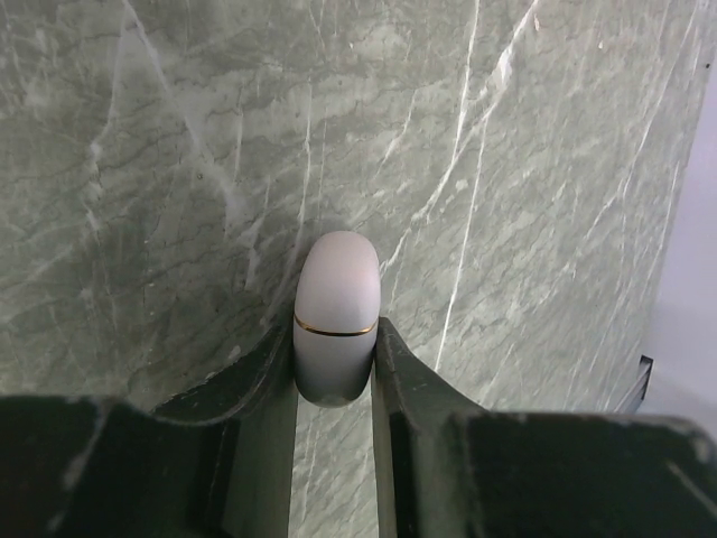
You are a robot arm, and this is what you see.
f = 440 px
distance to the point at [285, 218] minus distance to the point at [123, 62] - 0.04 metres
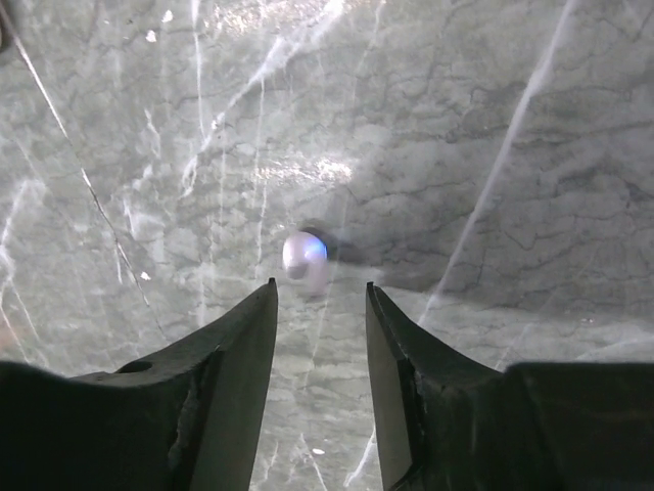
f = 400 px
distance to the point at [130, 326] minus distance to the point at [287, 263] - 0.08 metres
